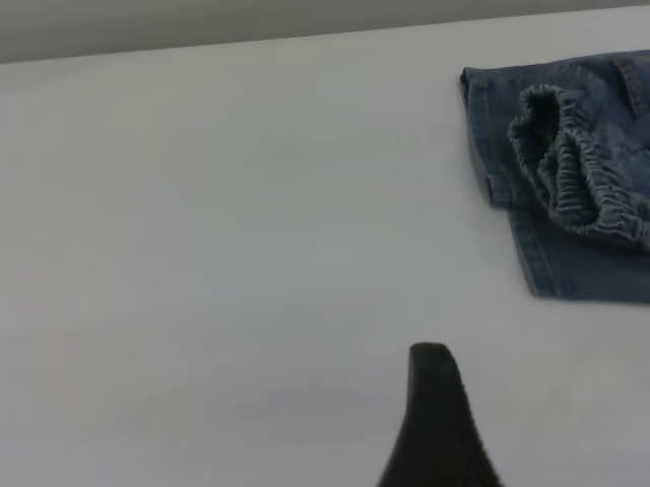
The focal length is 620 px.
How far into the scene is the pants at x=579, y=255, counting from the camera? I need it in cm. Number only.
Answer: 52.7
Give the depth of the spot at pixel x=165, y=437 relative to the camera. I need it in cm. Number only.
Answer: 45.0
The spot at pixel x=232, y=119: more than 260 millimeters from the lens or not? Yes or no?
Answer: Yes
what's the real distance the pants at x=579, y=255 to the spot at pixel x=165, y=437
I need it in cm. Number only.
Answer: 36.1
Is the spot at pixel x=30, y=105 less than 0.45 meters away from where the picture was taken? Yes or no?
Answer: No
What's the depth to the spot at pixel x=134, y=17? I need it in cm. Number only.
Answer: 74.5
